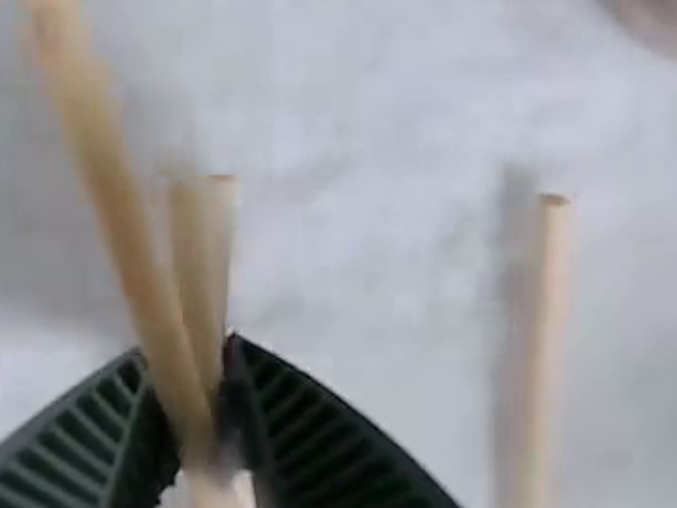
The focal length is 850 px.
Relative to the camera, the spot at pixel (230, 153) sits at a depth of 118 millimeters.
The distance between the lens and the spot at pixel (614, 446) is 147 millimeters.
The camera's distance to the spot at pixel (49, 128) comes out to 114 millimeters.
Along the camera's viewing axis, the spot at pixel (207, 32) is 110 millimeters out.
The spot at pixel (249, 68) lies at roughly 113 millimeters from the camera.
